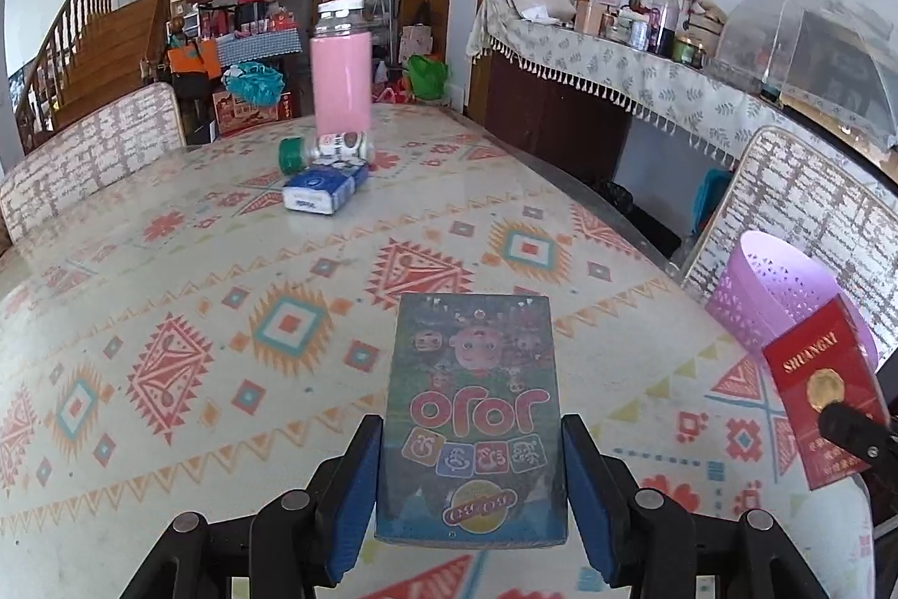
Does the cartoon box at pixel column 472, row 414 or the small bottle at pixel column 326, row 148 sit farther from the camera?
small bottle
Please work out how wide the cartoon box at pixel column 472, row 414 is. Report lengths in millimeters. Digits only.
53
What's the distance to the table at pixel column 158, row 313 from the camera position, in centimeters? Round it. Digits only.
23
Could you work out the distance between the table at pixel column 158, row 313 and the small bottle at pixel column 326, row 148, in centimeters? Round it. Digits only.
23
